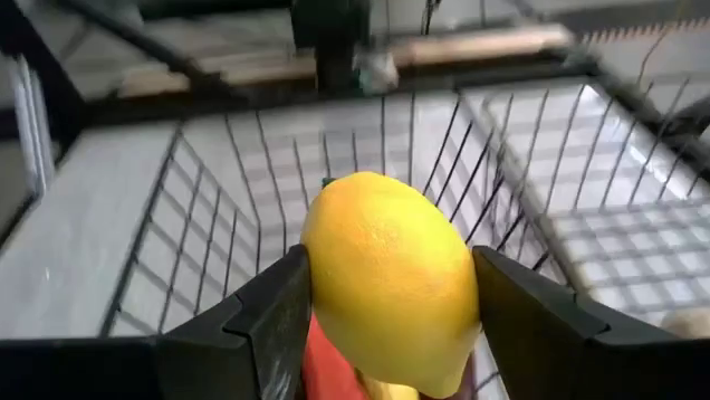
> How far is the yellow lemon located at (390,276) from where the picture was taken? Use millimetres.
92 mm
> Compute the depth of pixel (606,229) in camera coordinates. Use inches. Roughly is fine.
14 in
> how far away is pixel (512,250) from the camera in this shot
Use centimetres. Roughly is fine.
34 cm
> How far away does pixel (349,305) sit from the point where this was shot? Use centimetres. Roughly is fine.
9 cm
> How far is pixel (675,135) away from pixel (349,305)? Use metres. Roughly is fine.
0.51 m
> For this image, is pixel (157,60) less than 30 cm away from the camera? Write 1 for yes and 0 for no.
0
